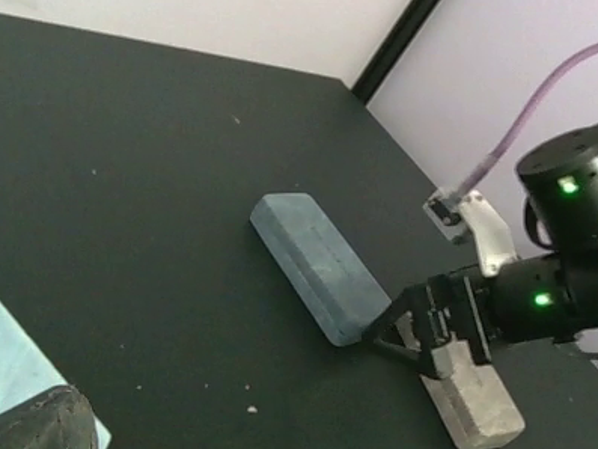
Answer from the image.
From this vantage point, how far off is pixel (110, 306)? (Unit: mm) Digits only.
430
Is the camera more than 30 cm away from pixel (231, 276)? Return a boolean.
True
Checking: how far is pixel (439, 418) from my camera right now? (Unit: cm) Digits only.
51
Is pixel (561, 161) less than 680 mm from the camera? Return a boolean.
True
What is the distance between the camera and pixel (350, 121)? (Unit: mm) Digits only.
882
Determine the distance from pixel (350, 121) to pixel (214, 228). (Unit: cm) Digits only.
40
